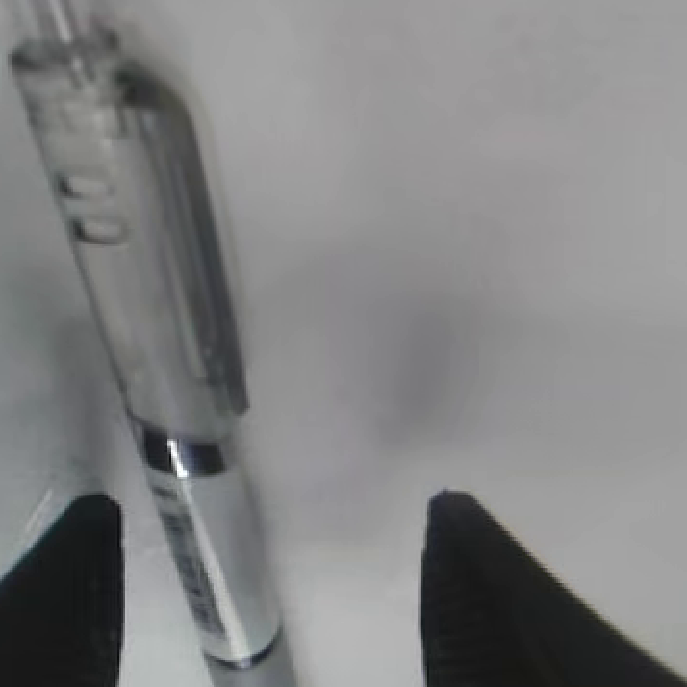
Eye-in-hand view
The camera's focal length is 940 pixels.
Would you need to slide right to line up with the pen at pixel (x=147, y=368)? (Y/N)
N
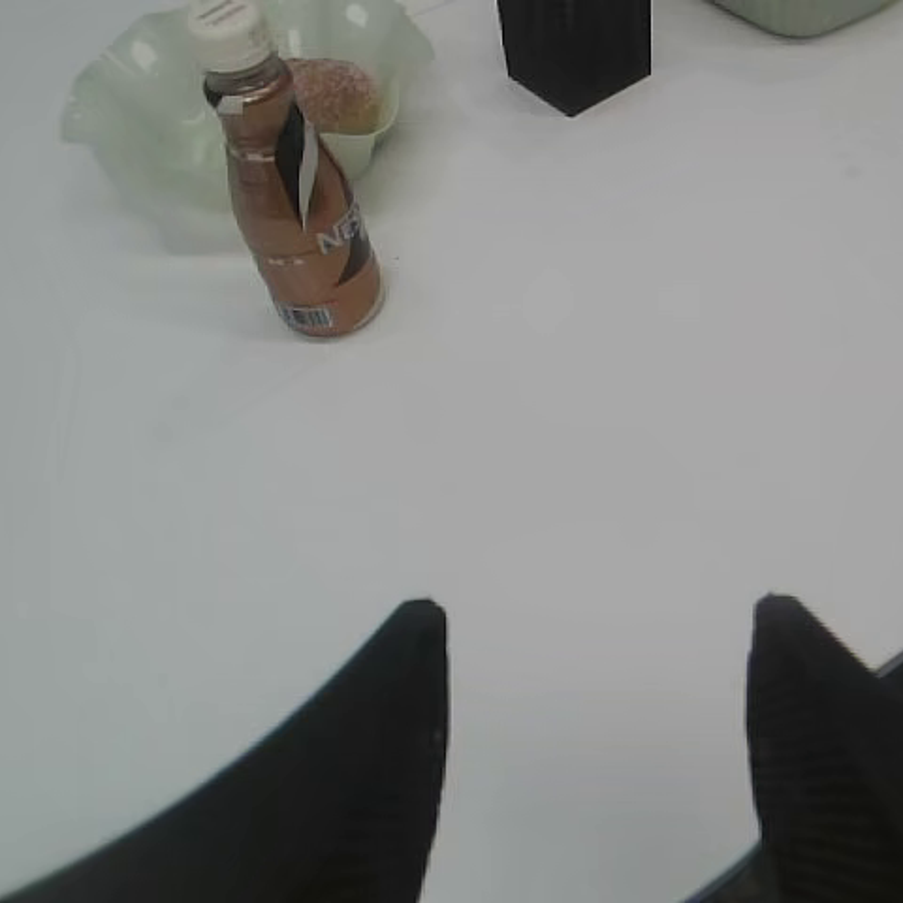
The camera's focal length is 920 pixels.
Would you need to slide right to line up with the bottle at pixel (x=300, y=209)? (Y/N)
N
